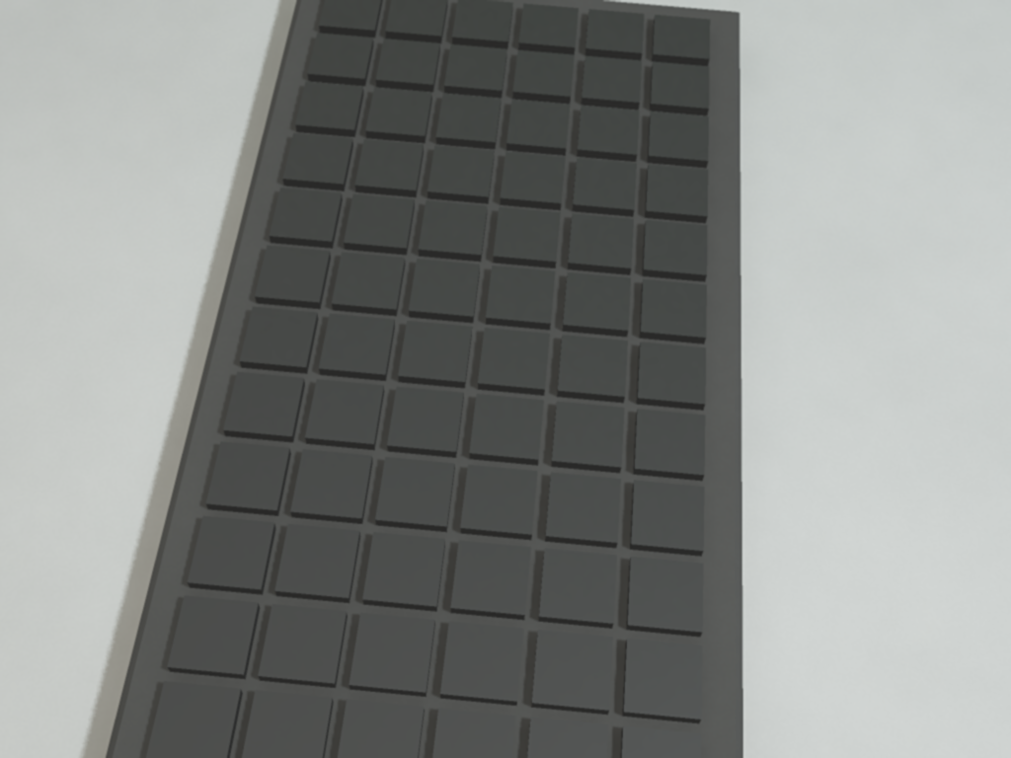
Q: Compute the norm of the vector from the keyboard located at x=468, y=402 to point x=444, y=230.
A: 5.0 cm
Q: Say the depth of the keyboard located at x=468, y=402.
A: 31.4 cm
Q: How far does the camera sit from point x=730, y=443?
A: 31.0 cm
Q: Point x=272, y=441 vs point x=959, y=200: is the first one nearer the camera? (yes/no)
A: yes
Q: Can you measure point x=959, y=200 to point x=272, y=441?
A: 20.2 cm
